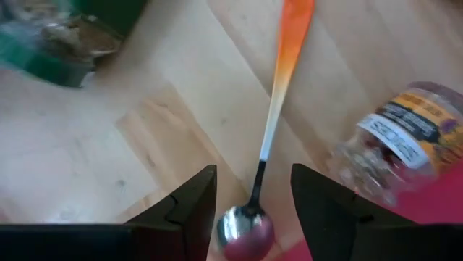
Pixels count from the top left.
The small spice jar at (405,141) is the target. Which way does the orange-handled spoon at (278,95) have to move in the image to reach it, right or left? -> right
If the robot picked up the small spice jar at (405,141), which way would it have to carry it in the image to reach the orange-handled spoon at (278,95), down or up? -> up
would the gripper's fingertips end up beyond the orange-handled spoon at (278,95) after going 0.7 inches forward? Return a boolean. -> false
